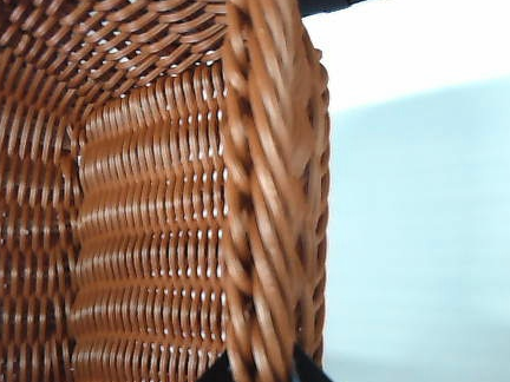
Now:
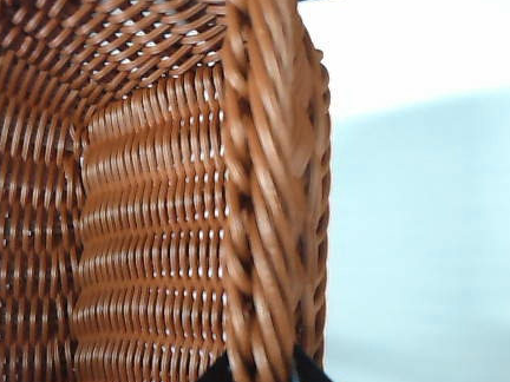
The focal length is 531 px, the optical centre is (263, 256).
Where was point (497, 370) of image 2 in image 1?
[450, 380]
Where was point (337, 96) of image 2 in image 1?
hidden
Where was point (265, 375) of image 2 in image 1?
moved
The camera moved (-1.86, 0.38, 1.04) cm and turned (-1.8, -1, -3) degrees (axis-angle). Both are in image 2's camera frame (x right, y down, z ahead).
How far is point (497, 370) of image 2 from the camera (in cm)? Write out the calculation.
Same point in image 1: (450, 380)
Lens distortion: small
Without the rotation = (450, 380) rotated by (1.8, 1, 3) degrees = (453, 373)
Disparity in x = 453 - 497 = -44 px
Pixels from centre = 453 - 263 = 190 px
Depth = (focal length * move right - pixels from centre * move ahead) / disparity = (531 * (-1.86) - 190 * 1.04) / (-44) = (-987.66 - 197.6) / (-44) = -1185.26 / (-44) = 26.9 cm
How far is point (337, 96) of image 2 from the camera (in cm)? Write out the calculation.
Same point in image 1: hidden, so can't triangulate
Depth by eye ~ 41.1 cm
